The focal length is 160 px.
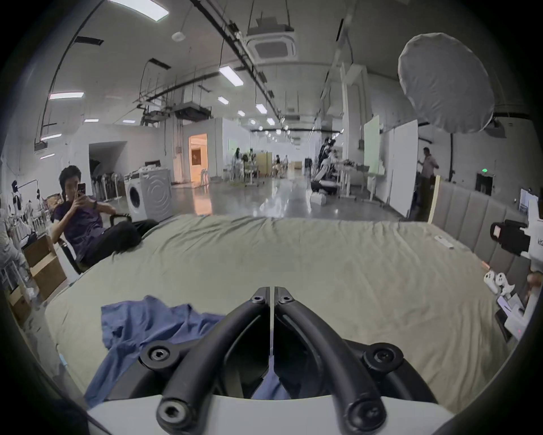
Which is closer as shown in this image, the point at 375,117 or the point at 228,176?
the point at 375,117

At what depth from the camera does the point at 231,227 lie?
2.866 feet

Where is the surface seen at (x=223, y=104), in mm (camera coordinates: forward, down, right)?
(6151, -5338, -2248)

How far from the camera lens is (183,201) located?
382.5cm

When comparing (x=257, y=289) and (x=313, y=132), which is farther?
(x=313, y=132)

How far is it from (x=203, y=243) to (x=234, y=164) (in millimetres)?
6383

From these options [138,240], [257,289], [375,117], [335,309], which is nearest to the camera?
[335,309]

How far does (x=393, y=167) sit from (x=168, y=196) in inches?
173.40

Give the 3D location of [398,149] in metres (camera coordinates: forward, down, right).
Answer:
(2.390, -1.381, 2.562)

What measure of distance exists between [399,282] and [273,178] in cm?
682.3

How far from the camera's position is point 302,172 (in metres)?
6.825

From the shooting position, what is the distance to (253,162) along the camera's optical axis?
6.251 meters

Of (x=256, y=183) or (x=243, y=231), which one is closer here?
(x=243, y=231)

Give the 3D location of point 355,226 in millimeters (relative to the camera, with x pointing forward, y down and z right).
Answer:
(878, 49, 500)

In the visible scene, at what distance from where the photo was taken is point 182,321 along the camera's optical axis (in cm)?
29.1

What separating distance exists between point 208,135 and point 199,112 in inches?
46.53

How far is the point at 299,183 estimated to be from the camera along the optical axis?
5.707m

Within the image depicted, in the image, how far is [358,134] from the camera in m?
4.775

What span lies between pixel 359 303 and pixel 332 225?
1.879 ft

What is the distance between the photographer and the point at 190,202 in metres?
3.649

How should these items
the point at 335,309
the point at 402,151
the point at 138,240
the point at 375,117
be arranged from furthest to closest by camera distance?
the point at 375,117
the point at 402,151
the point at 138,240
the point at 335,309

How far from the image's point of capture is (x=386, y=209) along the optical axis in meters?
2.888

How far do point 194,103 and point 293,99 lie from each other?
4.469m
